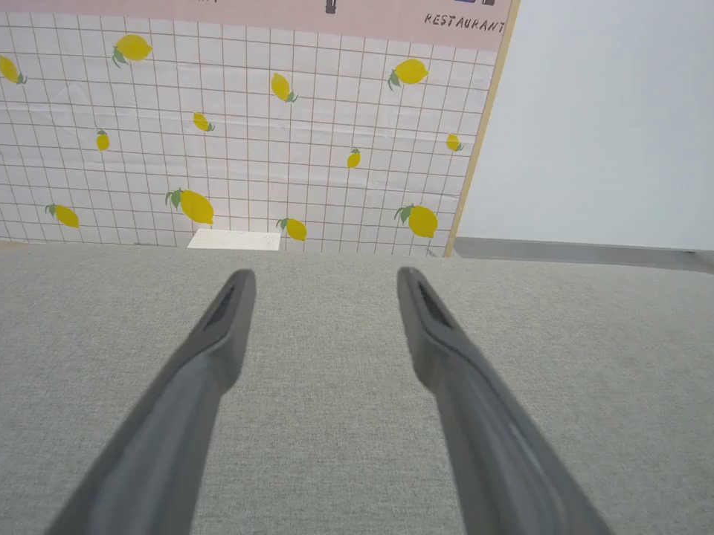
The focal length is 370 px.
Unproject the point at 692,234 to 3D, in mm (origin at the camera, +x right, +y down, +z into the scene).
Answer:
(1159, -116, 1343)

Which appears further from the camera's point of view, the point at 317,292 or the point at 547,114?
the point at 547,114

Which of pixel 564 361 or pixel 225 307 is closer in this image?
pixel 225 307

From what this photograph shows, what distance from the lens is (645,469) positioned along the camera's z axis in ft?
0.805

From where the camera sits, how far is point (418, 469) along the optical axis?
0.221 m

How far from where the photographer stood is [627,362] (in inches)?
13.10

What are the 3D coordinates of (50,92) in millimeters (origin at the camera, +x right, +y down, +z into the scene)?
(-654, -377, 671)

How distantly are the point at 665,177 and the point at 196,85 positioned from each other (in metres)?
1.394

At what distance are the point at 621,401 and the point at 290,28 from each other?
781 millimetres

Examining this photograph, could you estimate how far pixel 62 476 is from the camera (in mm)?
180

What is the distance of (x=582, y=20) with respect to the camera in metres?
0.929

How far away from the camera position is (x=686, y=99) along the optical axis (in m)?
1.079

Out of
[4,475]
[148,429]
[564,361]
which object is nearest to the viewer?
[148,429]

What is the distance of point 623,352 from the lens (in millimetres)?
344

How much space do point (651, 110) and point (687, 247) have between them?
1.894ft

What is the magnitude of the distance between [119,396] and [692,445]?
0.393 m

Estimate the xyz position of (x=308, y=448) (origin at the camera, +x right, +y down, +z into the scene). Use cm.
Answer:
(-3.0, 11.0, 22.0)

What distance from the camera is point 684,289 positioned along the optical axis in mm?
494

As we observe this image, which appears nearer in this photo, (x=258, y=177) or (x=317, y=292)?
(x=317, y=292)

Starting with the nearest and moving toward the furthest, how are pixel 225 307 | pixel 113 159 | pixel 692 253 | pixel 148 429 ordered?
pixel 148 429
pixel 225 307
pixel 113 159
pixel 692 253

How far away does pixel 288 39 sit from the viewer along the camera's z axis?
27.65 inches

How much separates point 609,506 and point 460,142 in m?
0.786

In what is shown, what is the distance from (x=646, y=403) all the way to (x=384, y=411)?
205 millimetres
